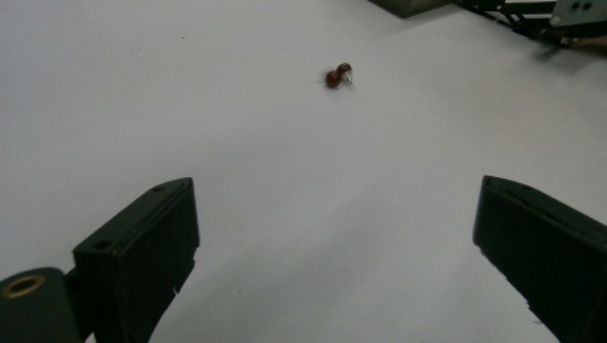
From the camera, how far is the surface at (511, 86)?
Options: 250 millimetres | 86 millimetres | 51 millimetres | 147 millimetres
250 millimetres
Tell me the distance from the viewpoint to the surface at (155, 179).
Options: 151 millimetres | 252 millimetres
151 millimetres
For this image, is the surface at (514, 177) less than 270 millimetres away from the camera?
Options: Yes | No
Yes
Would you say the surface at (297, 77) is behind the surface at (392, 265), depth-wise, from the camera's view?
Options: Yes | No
Yes
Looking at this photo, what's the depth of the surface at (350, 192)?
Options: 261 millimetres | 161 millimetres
161 millimetres
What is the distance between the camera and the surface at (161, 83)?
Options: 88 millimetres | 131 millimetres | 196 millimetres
196 millimetres
